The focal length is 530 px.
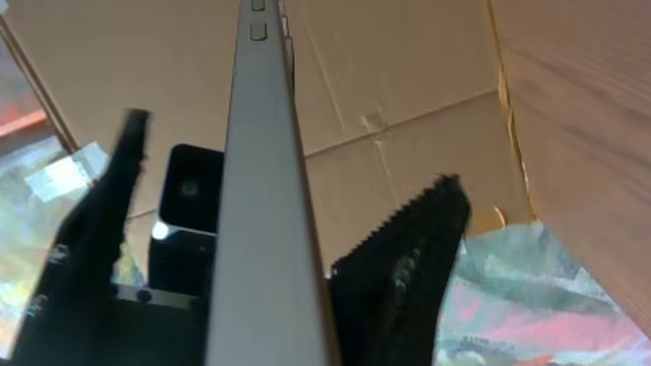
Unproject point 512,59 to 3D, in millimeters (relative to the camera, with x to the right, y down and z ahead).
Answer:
(226, -150, 687)

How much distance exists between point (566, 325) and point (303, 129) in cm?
57.4

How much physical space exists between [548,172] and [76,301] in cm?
65.4

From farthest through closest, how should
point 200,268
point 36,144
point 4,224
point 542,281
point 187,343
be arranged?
point 542,281
point 4,224
point 36,144
point 200,268
point 187,343

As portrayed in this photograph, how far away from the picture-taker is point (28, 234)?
788 millimetres

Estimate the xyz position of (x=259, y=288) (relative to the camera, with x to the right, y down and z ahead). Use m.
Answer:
(-0.009, 0.015, 0.074)

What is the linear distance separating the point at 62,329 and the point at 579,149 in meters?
0.552

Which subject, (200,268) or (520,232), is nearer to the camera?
(200,268)

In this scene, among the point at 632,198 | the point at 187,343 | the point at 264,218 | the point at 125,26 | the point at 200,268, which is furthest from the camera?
the point at 125,26

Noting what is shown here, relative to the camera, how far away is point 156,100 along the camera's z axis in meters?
0.717

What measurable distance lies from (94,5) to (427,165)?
50.6 cm

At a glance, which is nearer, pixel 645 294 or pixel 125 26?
pixel 645 294

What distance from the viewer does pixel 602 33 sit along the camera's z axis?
455mm

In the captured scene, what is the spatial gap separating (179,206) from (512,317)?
2.724 feet

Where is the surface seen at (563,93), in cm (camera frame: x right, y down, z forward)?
(23.7, -8.9, 57.1)

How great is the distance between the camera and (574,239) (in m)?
0.682

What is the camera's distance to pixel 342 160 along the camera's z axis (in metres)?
0.780

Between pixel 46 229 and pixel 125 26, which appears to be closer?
pixel 125 26

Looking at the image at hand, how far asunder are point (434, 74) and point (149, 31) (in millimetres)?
381

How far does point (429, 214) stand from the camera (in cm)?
15.5

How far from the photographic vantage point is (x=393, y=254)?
16.9 centimetres

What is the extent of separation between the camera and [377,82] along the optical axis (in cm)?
73.6

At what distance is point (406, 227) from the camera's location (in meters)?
0.163
